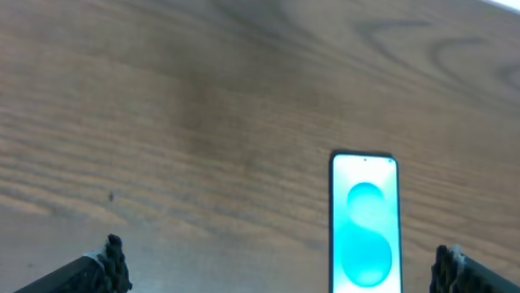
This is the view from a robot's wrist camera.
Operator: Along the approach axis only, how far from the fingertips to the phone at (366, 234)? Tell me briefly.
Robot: The phone at (366, 234): 19.5cm.
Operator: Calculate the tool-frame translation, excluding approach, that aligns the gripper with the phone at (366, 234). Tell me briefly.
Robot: Move the gripper 8.2cm right and 15.2cm down.
